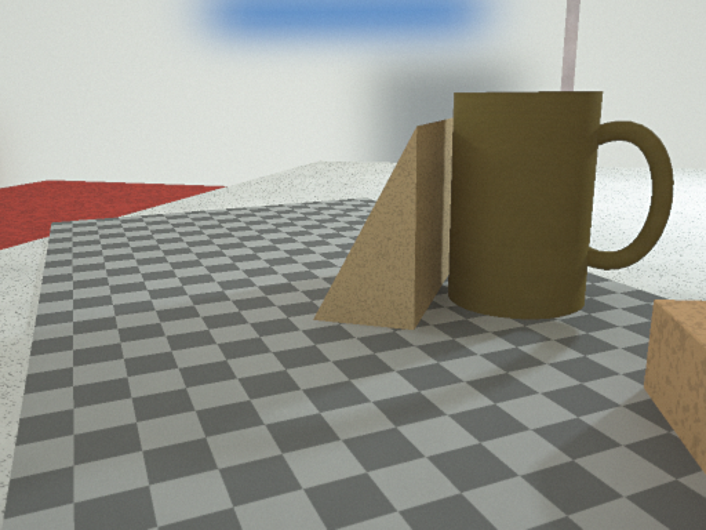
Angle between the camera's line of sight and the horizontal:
15°
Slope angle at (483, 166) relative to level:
90°
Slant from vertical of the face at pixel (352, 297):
0°
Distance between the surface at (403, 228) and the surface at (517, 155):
6.6 cm
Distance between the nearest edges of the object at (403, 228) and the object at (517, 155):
0.6 cm
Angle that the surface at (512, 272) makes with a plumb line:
0°
